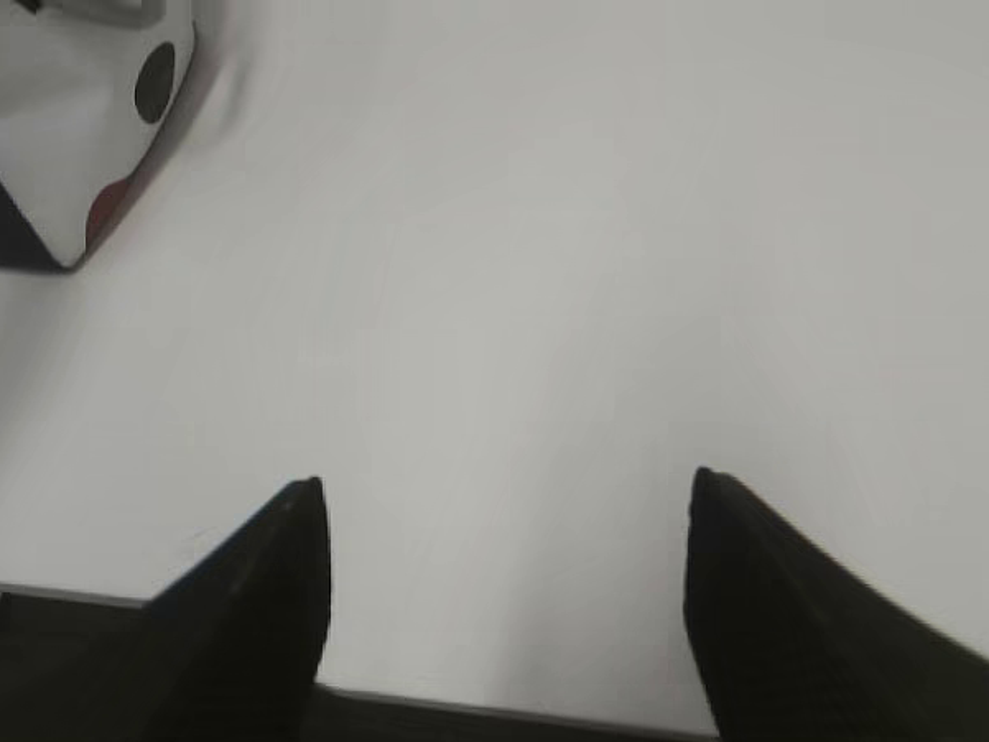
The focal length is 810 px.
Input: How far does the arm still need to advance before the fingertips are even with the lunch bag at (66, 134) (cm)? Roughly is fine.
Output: 34 cm
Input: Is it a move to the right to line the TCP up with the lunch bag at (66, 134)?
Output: no
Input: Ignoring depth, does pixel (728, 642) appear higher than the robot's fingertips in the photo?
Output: no
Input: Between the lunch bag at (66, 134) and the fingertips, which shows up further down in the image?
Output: the fingertips
